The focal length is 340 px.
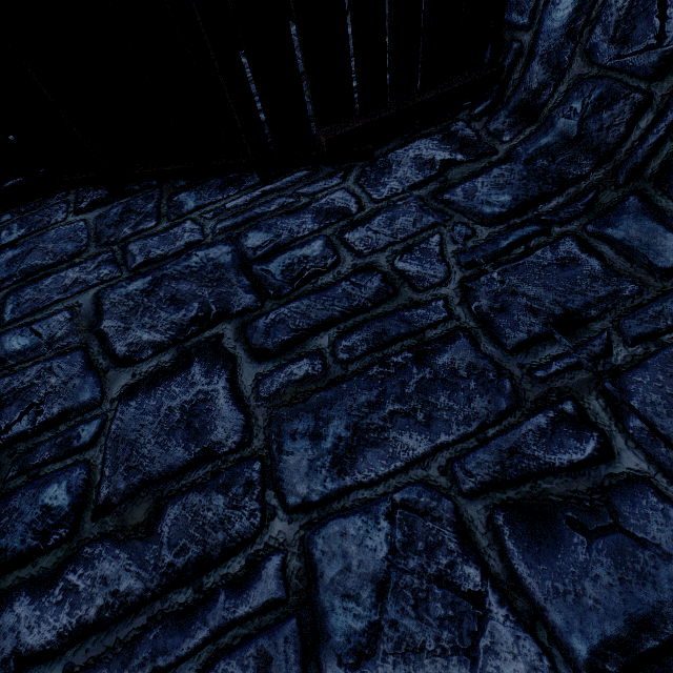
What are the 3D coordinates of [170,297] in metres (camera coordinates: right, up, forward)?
(-1.15, 0.27, 2.34)

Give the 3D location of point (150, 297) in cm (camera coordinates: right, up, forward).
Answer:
(-131, 28, 237)

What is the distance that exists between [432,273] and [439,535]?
4.63 ft

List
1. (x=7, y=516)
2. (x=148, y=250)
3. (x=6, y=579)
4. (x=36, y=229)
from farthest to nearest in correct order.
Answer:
(x=36, y=229) → (x=148, y=250) → (x=7, y=516) → (x=6, y=579)

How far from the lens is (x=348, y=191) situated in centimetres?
265

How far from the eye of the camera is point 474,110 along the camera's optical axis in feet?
9.43

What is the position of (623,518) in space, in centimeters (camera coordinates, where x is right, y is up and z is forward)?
(112, -71, 131)

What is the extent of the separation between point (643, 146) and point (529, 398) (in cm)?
178

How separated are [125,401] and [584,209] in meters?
3.07

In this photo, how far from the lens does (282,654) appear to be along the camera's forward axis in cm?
126

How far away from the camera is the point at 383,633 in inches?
48.9

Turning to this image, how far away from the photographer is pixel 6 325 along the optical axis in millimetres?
2451

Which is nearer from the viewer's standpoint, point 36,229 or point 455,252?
point 455,252

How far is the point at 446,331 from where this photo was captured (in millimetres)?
1863

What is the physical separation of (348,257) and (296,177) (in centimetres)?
110

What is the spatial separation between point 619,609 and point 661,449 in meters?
0.65

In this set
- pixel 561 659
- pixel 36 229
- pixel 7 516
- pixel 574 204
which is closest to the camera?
pixel 561 659

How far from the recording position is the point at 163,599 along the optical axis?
1.41 meters

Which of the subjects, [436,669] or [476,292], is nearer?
[436,669]

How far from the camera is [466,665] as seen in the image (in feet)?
3.83

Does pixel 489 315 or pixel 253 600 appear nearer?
pixel 253 600

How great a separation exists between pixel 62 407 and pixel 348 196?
238 cm

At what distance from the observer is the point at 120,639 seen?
136cm
